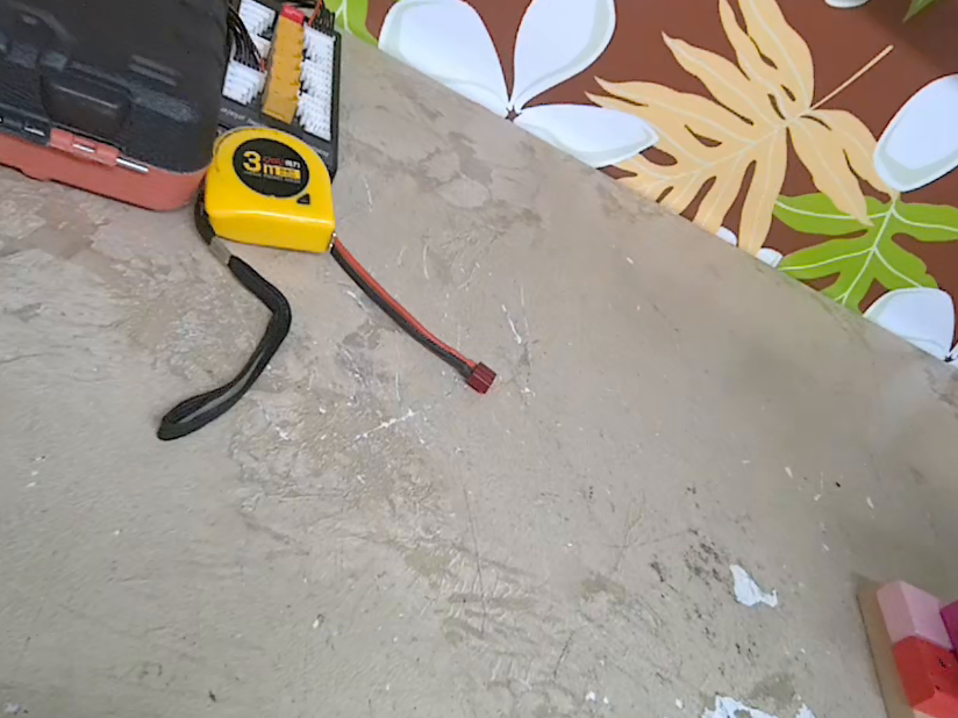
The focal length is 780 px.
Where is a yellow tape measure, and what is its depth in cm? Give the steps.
Location: (269, 196)
Endpoints: (265, 245), (279, 131)
Apparent size = sqrt((279 - 265)^2 + (245 - 131)^2) = 115 px
Actual size: about 5.5 cm
Distance = focal length * actual size / apparent size = 780 * 5.5 / 115 = 37.3 cm
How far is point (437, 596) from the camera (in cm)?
30.0
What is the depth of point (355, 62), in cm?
52.0
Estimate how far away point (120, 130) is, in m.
0.30
